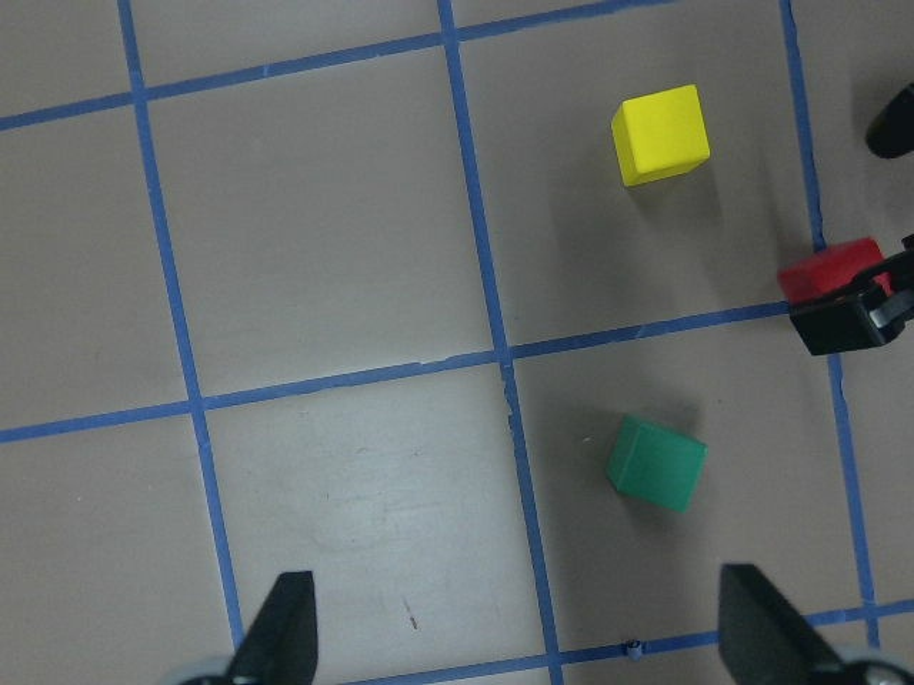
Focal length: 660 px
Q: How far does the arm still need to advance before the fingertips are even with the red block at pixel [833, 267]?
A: 283 mm
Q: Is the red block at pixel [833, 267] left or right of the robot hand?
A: Right
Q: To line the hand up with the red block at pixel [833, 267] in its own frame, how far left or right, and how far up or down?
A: Right by 228 mm, up by 77 mm
